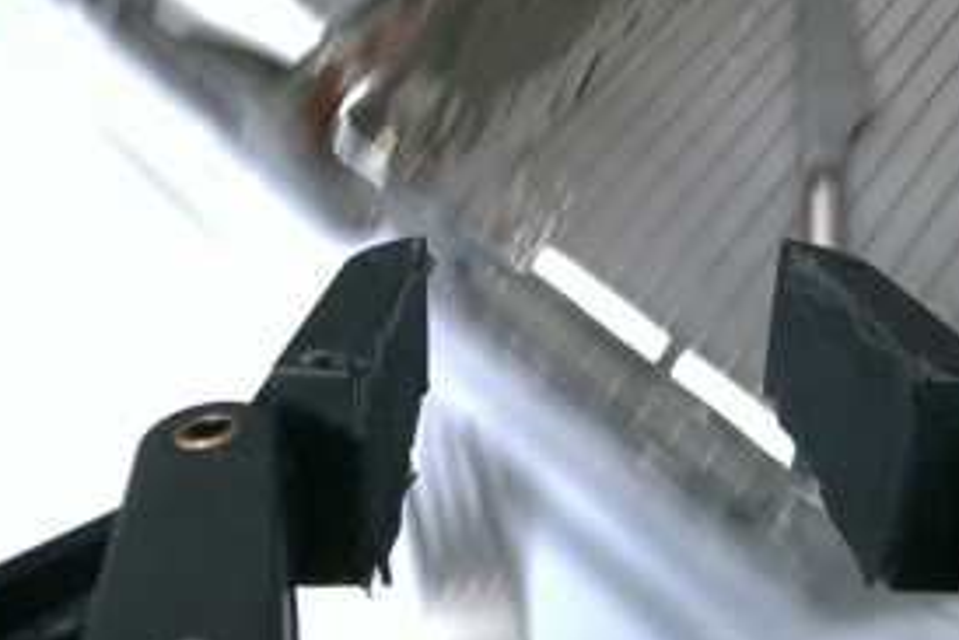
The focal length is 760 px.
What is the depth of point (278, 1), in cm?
27.6
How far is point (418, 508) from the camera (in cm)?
19.8
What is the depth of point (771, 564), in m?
0.184
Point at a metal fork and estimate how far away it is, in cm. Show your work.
Pixel: (467, 557)
Endpoints: (415, 549), (497, 531)
Span in pixels = √((497 - 415)² + (549 - 531)²) = 84 px
Physical span ≈ 2.1 cm
Depth = focal length × physical span / span in pixels = 760 × 2.1 / 84 = 19.0 cm
